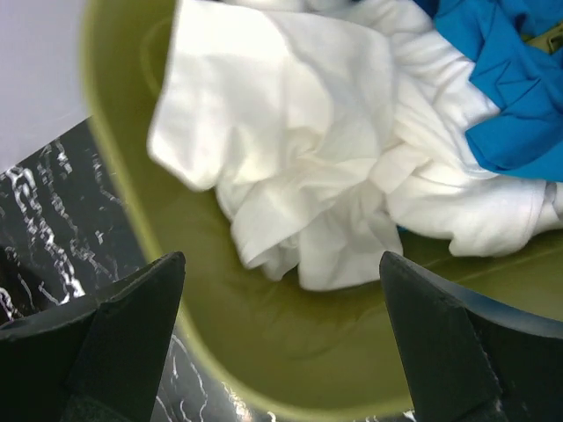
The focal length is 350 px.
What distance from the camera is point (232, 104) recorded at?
198 millimetres

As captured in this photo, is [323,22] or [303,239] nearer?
[323,22]

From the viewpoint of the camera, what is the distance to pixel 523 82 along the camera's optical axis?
0.21m

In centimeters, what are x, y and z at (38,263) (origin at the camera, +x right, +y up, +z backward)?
(-33.0, -6.5, -45.5)

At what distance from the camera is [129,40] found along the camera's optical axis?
206mm

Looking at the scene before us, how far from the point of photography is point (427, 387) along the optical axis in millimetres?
101

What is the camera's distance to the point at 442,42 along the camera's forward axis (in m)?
0.23

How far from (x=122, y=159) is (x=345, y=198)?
0.16 meters

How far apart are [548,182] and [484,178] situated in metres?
0.04

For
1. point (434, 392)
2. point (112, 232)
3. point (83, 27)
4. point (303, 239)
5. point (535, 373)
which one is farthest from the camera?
point (112, 232)

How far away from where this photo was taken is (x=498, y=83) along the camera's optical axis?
215 mm

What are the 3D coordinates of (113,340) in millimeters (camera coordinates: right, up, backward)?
(-44, -33, -89)

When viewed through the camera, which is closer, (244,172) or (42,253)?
(244,172)

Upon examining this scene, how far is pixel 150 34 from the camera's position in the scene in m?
0.22

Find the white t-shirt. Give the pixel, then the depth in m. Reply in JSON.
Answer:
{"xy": [308, 158], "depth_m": 0.218}

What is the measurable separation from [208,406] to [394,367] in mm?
298

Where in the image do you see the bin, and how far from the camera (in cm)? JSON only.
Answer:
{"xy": [290, 352], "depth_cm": 22.2}

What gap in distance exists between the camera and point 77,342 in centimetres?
7.3

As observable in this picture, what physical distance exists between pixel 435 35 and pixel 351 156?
0.330 ft
